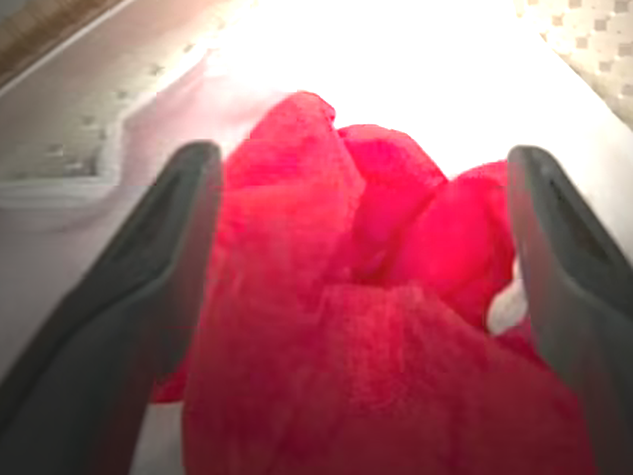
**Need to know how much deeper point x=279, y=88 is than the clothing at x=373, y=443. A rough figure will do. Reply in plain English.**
Approximately 5 cm.

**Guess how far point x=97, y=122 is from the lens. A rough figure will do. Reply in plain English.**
Depth: 21 cm.

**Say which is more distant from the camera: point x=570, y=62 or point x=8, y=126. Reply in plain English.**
Point x=570, y=62, I'd say.

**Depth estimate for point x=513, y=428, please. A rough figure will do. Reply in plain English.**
Looks like 20 cm.

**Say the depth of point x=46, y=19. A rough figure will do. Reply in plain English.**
The depth is 17 cm.

